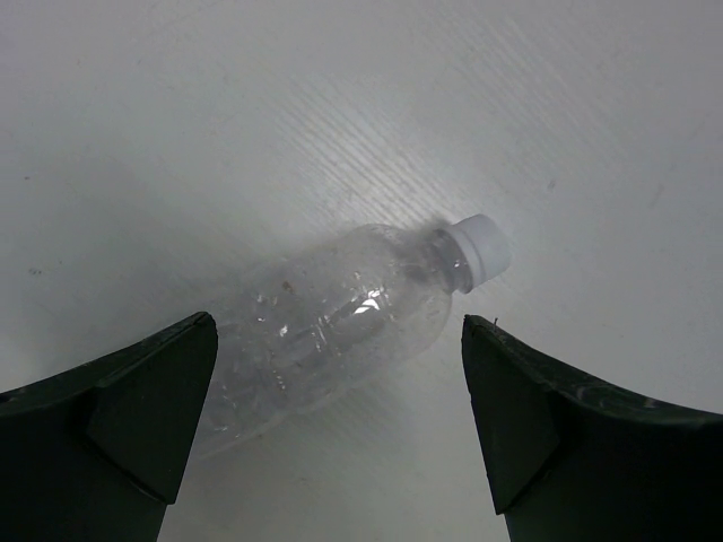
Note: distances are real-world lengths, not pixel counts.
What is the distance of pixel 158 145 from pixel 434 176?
5.46 inches

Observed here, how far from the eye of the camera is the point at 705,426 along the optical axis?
0.045m

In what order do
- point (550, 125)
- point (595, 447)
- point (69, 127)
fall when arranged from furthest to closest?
point (550, 125)
point (69, 127)
point (595, 447)

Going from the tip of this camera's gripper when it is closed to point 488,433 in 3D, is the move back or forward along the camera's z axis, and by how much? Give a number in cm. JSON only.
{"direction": "back", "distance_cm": 3.1}

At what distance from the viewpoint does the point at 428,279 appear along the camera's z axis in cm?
23.6

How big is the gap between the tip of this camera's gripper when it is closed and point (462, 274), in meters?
0.075

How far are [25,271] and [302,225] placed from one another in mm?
134

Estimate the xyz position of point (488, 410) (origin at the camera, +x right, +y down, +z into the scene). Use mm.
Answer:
(37, 37, 119)

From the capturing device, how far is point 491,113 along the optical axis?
235 mm

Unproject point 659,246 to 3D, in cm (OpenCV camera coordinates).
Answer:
(17.8, -1.7, 25.5)

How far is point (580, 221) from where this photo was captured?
24.7cm

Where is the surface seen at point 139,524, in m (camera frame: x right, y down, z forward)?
(-0.048, 0.056, 0.099)

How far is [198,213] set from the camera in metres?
0.219

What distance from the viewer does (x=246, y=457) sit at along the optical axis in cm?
23.3

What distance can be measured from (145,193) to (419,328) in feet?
0.509

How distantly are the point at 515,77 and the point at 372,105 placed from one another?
0.080 m

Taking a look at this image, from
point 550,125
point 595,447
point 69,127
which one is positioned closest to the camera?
point 595,447

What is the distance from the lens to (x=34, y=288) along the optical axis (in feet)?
0.694

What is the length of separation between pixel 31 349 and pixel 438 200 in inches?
8.55

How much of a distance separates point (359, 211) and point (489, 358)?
0.423 feet

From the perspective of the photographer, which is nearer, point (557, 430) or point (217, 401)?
point (557, 430)

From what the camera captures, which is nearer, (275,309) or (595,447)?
(595,447)

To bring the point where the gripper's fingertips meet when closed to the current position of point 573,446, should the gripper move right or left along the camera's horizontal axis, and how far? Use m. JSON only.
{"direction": "right", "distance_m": 0.042}

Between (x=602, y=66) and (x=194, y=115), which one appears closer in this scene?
(x=194, y=115)

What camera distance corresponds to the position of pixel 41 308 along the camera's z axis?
21.3 centimetres

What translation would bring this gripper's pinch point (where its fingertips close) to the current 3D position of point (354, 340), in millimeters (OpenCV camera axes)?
(6, 18, 86)

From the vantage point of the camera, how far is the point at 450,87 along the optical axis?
0.230 meters
